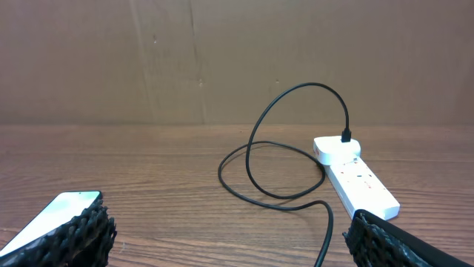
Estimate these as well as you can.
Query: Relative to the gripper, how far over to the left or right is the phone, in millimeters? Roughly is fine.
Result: left 263 millimetres
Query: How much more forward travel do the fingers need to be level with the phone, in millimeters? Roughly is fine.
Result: approx. 215 millimetres
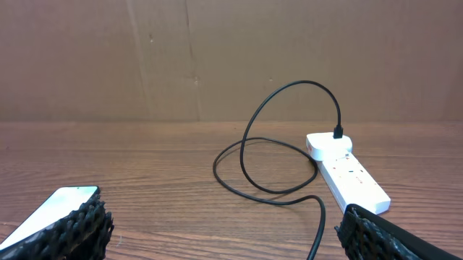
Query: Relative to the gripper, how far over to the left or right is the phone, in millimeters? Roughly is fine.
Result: left 263 millimetres
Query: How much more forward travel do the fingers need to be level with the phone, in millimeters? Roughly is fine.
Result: approx. 215 millimetres
